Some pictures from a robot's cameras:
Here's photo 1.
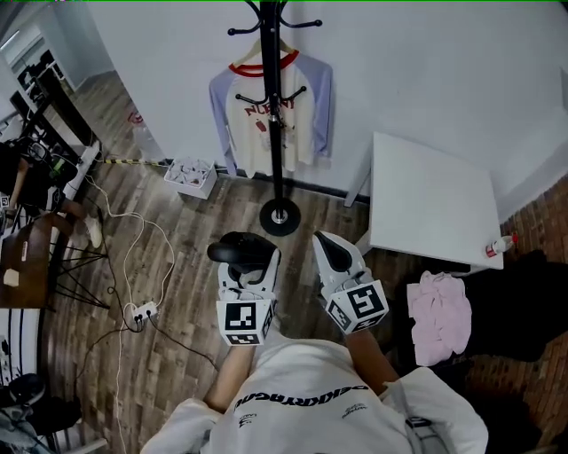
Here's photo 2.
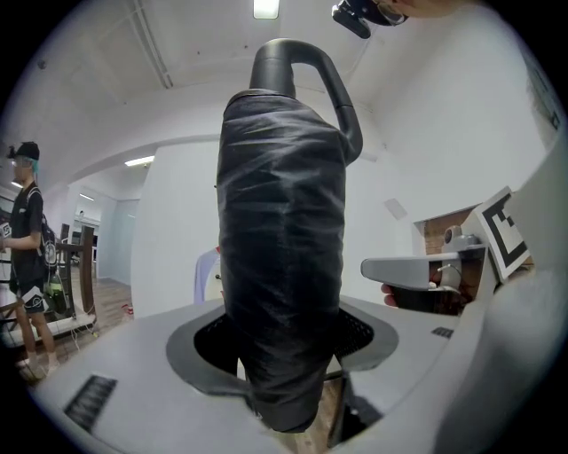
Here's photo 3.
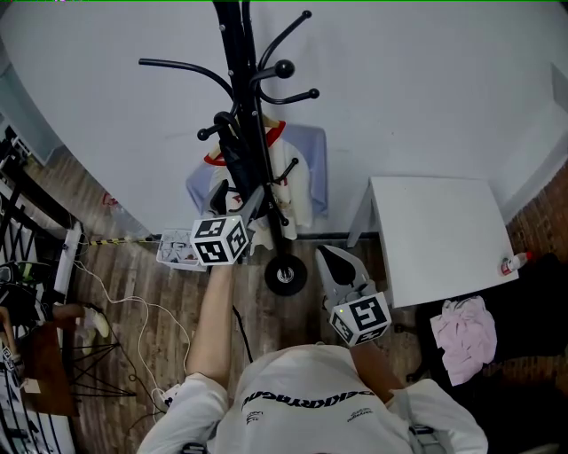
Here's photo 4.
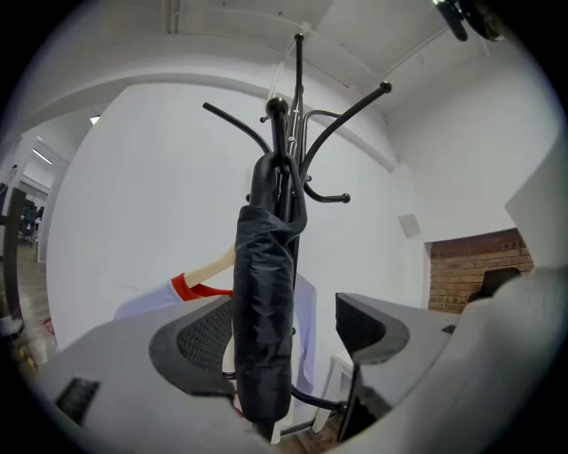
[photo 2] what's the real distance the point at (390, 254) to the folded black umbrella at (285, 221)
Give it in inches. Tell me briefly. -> Approximately 56.3 inches.
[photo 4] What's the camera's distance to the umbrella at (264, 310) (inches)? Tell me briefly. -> 4.4 inches from the camera.
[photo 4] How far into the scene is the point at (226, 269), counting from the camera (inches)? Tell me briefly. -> It's 7.8 inches away.
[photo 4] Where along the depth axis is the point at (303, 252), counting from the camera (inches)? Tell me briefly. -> That's 22.7 inches.
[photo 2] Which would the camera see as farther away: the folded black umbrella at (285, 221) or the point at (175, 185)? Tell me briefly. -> The point at (175, 185) is the farther one.
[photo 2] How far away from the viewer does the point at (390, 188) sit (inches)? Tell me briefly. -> Somewhere near 47.6 inches.
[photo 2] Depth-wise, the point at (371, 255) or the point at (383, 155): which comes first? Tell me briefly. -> The point at (371, 255) is closer to the camera.
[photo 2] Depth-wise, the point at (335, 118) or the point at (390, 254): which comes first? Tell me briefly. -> The point at (390, 254) is closer.
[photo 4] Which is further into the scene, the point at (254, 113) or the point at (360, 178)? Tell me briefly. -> The more distant is the point at (360, 178).
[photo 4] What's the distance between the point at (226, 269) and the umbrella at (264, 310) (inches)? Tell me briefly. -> Best guess: 4.6 inches.
